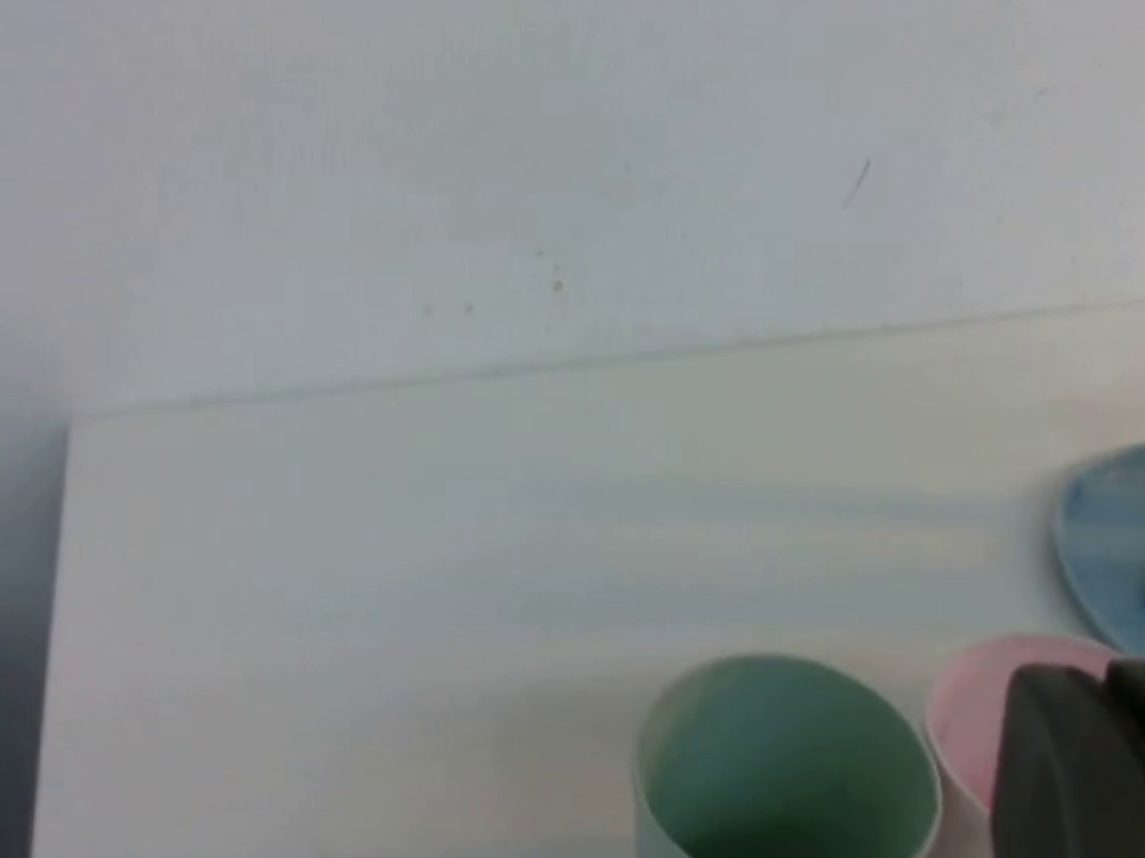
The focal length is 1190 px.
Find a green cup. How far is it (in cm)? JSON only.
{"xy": [786, 789], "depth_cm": 35.2}
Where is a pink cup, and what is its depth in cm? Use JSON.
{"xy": [967, 696], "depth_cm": 34.4}
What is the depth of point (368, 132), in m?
0.483
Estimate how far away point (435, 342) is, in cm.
55.8
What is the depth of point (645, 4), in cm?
47.7
